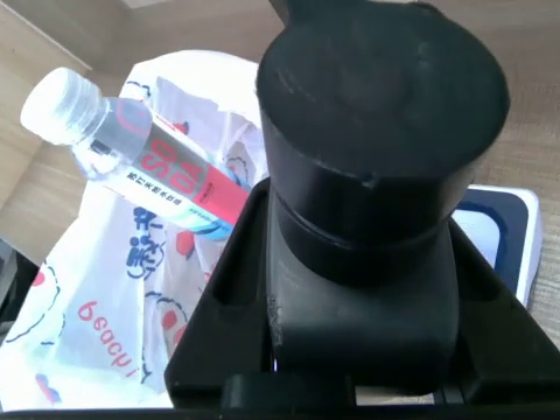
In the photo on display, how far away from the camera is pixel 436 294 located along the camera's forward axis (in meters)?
0.069

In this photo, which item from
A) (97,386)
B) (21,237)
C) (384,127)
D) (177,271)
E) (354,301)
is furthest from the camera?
(21,237)

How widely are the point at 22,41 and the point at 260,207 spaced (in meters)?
0.738

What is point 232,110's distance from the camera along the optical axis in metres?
0.355

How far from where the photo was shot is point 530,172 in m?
0.254

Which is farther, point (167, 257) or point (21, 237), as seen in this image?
point (21, 237)

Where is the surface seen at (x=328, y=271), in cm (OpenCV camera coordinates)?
(0.9, 1.1, 6.7)

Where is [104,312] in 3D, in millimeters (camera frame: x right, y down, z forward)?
(-150, 88, 338)

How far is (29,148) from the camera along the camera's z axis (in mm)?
691

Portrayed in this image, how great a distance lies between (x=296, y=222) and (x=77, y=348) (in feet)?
1.079

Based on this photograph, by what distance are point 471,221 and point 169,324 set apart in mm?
279

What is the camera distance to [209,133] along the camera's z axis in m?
0.371

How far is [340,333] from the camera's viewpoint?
0.067 meters

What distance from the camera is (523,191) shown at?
19.0 cm

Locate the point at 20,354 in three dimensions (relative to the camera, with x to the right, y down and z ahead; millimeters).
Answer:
(-192, 107, 295)

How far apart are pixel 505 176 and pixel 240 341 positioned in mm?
257

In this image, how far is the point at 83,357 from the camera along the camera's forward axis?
323 mm

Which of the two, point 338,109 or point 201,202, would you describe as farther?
point 201,202

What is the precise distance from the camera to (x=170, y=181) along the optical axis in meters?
0.247

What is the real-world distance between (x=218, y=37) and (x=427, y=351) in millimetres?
603

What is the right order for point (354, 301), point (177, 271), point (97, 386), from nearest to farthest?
point (354, 301), point (97, 386), point (177, 271)

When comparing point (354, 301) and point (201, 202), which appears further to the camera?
point (201, 202)
